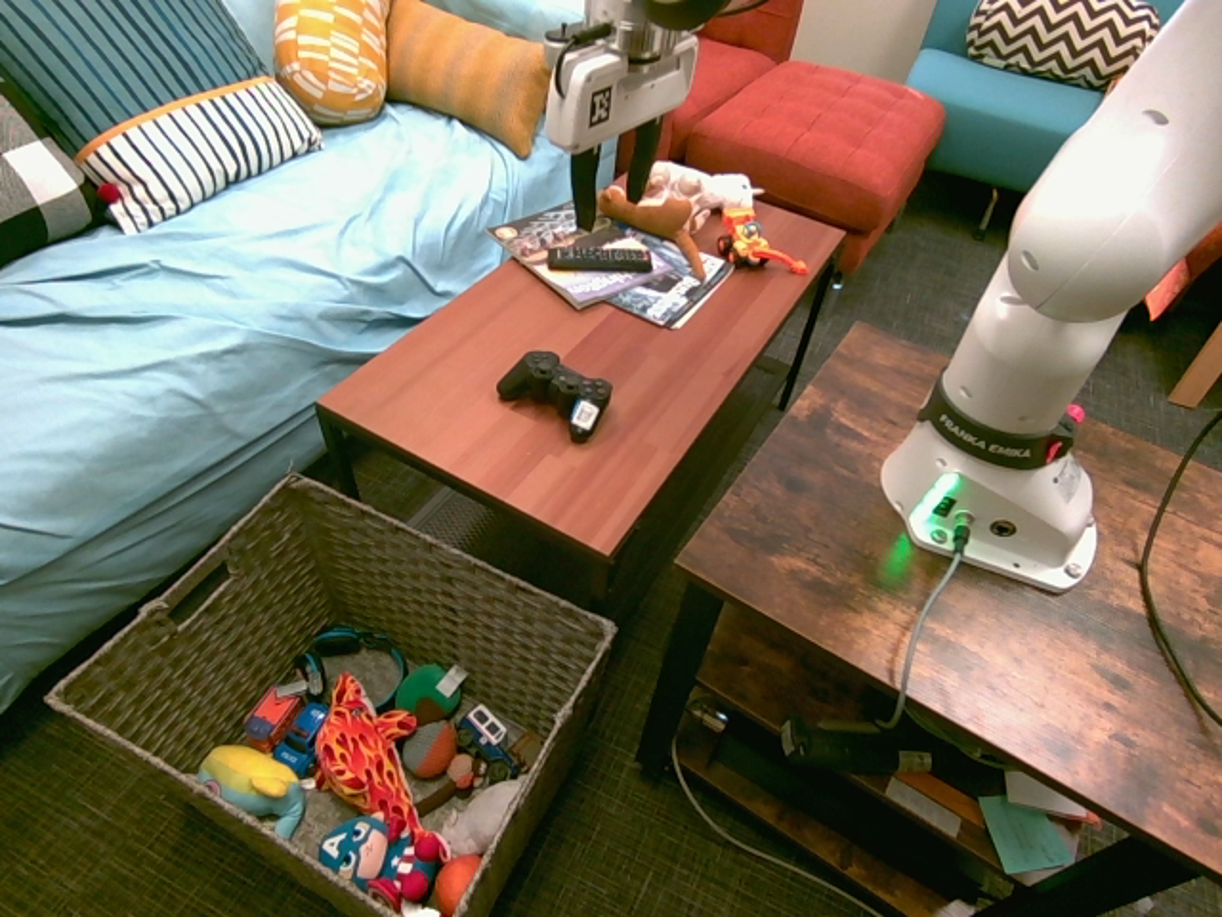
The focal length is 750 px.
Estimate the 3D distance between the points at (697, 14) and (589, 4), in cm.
16.1
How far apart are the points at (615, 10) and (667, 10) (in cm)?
12.4
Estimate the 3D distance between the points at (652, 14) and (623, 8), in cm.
10.5
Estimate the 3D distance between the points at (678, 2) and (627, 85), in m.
0.176
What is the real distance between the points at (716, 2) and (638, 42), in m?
0.141
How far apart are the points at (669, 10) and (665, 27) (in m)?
0.025
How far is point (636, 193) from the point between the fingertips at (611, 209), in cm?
4.0
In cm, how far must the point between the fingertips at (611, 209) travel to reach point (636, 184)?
4.3
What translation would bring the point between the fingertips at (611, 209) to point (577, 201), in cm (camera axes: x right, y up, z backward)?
-3.5, -0.7, 4.5
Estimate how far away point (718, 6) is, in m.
0.534
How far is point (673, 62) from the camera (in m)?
0.744
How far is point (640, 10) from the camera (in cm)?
55.8
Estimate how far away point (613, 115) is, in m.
0.702
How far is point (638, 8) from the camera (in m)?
0.558
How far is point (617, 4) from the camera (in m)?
0.636
